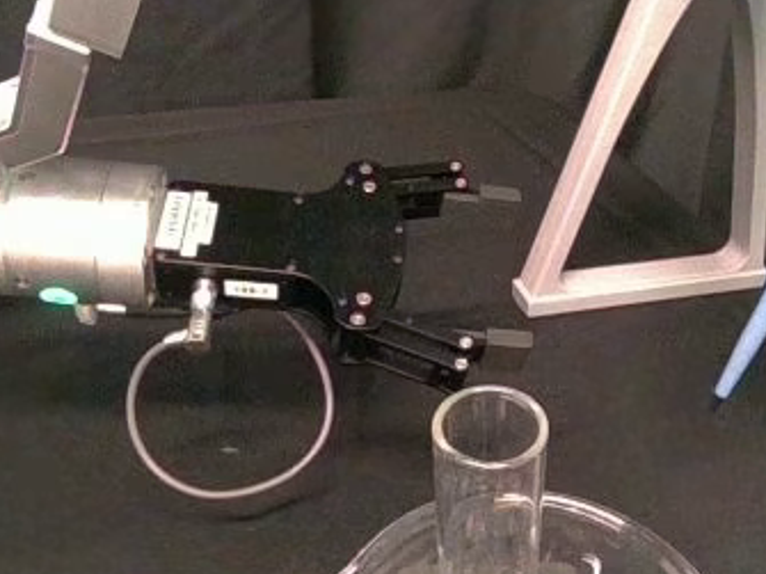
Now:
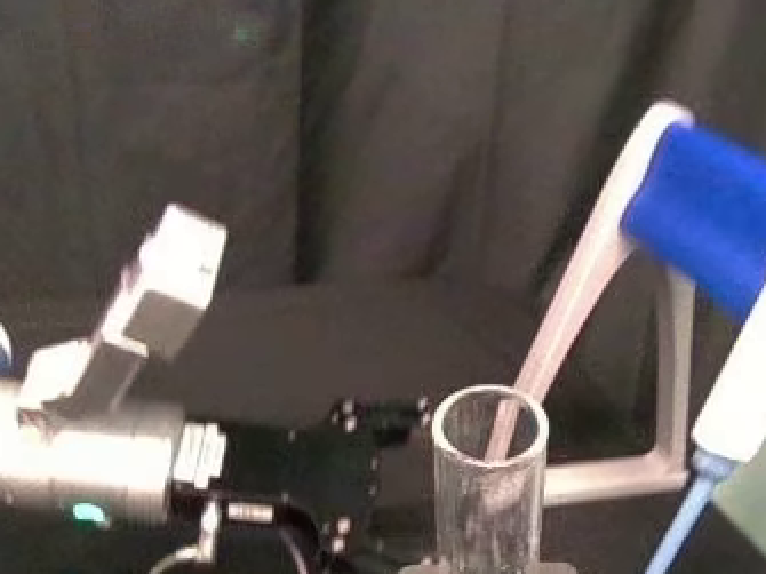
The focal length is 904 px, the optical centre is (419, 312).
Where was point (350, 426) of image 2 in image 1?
[369, 189]
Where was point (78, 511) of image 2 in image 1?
[47, 294]
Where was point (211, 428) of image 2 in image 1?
[200, 195]
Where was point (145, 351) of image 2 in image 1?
[85, 50]
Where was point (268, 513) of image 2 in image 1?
[273, 290]
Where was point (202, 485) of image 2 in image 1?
[190, 254]
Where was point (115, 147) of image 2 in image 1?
out of view
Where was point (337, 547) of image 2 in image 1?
[357, 322]
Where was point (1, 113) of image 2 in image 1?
out of view
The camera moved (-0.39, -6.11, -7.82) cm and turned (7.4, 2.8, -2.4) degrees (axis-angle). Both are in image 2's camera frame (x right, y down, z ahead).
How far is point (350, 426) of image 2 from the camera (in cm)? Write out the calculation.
Match in image 1: (369, 189)
Lens distortion: small
Corrected for the turn = (369, 189) rotated by (-7.4, -2.8, 2.4) degrees = (328, 303)
Disparity in y = 303 - 426 = -123 px
Pixels from centre = 303 - 312 = -9 px
Depth = (focal length * move down - pixels from centre * move ahead) / disparity = (904 * (-6.11) - (-9) * (-7.82)) / (-123) = (-5523.44 - 70.38) / (-123) = -5593.82 / (-123) = 45.5 cm
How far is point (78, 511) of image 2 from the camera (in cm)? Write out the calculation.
Match in image 1: (47, 294)
Lens distortion: small
Corrected for the turn = (47, 294) rotated by (-7.4, -2.8, 2.4) degrees = (-9, 395)
Disparity in y = 395 - 511 = -116 px
Pixels from centre = 395 - 312 = 83 px
Depth = (focal length * move down - pixels from centre * move ahead) / disparity = (904 * (-6.11) - 83 * (-7.82)) / (-116) = (-5523.44 - (-649.06)) / (-116) = -4874.38 / (-116) = 42.0 cm
